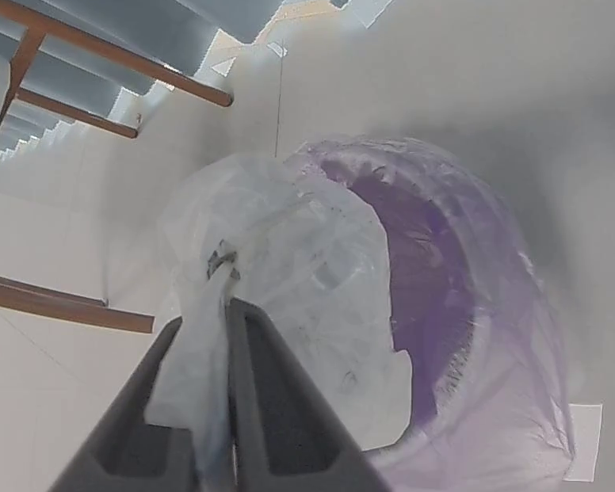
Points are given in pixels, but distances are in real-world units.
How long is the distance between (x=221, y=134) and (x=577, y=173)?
0.585m

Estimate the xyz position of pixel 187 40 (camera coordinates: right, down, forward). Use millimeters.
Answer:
(-230, -394, 707)

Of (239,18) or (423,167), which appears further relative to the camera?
(239,18)

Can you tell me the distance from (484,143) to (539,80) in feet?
0.324

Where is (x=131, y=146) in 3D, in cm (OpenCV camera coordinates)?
(-43.6, -23.3, 94.0)

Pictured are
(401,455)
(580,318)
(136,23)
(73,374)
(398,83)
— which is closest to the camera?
(401,455)

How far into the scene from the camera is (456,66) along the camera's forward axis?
49.7 centimetres

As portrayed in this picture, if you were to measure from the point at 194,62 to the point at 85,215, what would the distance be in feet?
1.843

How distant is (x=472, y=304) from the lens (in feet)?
0.801

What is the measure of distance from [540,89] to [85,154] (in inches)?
45.30

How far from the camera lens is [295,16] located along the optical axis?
0.672 m

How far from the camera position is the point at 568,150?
1.365 feet

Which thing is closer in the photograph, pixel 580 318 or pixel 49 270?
pixel 580 318

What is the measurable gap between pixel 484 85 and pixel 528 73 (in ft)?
0.181

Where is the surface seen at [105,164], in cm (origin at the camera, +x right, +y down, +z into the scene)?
(-54.4, -19.9, 101.2)

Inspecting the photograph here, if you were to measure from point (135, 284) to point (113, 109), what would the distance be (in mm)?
492

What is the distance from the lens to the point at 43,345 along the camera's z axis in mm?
1110

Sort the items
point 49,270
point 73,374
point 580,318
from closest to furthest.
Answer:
point 580,318 < point 73,374 < point 49,270

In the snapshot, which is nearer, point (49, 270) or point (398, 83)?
point (398, 83)

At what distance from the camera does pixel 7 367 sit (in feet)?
4.240

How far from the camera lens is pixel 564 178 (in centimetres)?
41.9

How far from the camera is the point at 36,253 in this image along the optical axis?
1.220 metres

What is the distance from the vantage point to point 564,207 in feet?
1.375
